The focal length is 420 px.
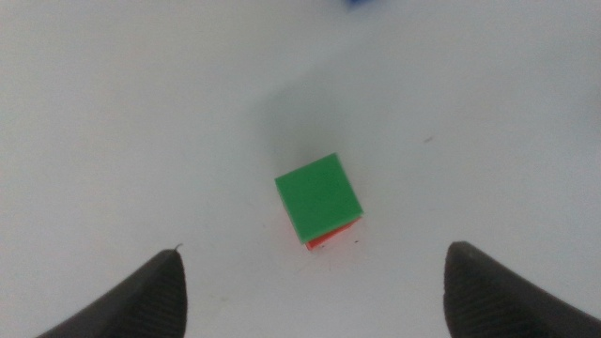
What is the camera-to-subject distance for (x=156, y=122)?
416 millimetres

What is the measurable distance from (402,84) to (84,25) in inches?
12.99

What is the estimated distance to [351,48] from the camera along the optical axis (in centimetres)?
44.3

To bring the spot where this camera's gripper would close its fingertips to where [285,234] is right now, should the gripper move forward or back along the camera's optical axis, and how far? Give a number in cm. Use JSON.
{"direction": "forward", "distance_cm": 27.0}

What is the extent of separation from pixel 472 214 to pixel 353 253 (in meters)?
0.116

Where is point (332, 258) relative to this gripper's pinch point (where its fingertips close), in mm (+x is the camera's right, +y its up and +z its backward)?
(26, -50, -264)

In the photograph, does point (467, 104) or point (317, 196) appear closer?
point (317, 196)

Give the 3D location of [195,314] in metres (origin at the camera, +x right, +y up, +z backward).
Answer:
(-0.091, -0.127, -0.373)

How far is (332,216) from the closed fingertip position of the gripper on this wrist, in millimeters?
175

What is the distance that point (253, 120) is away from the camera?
1.387 ft

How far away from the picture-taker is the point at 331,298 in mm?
374

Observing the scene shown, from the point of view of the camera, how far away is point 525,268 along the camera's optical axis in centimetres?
38.0

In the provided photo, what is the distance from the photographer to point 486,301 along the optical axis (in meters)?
0.096

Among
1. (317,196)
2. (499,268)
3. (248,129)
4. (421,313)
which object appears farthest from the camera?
(248,129)

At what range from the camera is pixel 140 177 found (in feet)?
1.321

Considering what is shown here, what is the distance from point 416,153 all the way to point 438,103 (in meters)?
0.057

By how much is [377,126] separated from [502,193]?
5.16 inches

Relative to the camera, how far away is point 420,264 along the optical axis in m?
0.383

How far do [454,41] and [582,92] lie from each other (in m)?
0.135

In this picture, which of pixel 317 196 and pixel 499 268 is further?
pixel 317 196

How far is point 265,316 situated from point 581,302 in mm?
277

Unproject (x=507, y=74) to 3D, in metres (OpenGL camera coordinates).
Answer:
(0.208, 0.095, -0.429)

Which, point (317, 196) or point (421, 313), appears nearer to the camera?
point (317, 196)

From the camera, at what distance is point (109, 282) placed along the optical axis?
0.379 m

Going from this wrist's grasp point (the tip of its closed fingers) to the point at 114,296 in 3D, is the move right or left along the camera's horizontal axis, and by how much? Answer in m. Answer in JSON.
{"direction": "left", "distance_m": 0.043}

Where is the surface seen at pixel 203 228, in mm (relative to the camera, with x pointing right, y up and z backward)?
(-89, -55, -391)

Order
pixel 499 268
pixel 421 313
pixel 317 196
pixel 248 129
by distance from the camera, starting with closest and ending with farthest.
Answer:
1. pixel 499 268
2. pixel 317 196
3. pixel 421 313
4. pixel 248 129
